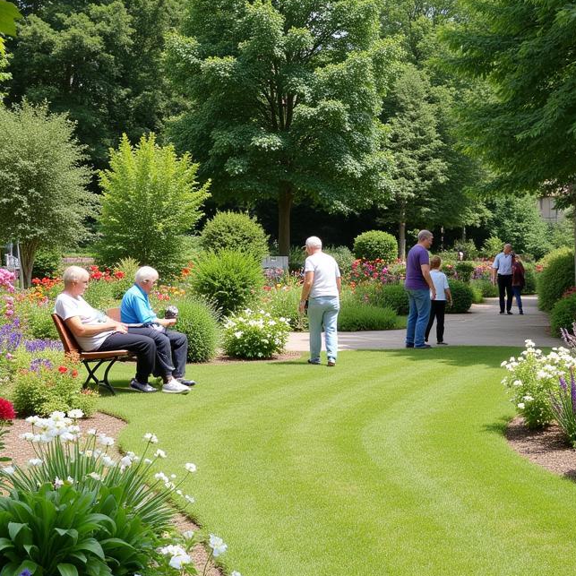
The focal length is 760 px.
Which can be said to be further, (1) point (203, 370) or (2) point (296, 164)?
(2) point (296, 164)

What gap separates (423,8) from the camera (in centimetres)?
4701

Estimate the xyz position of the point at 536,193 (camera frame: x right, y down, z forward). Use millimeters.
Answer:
(6325, -2397, 19066)

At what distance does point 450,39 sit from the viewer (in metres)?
15.1

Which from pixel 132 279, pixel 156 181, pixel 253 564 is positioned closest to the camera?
pixel 253 564

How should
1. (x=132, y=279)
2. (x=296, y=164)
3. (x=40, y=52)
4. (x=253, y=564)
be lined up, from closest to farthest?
(x=253, y=564), (x=132, y=279), (x=296, y=164), (x=40, y=52)

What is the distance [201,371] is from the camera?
1103cm

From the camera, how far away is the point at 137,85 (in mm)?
41510

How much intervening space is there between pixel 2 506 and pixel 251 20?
26.6 metres

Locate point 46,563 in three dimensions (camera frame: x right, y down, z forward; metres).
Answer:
(-1.04, 1.19, 3.41)

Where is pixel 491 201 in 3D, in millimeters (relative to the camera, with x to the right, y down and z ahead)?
(12456, -5321, 46005)

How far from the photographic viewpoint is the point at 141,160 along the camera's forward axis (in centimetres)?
2105

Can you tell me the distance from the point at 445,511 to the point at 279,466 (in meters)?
1.60

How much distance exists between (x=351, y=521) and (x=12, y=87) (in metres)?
38.9

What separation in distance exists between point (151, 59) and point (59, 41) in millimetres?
6101

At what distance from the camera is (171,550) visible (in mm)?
3595

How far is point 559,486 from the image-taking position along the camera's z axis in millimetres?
5630

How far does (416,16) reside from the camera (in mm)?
46240

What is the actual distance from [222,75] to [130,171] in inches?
323

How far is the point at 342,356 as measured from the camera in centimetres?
1271

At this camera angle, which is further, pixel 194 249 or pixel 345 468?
pixel 194 249

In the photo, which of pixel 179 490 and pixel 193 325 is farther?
pixel 193 325

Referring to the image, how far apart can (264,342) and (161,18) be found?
33.8m
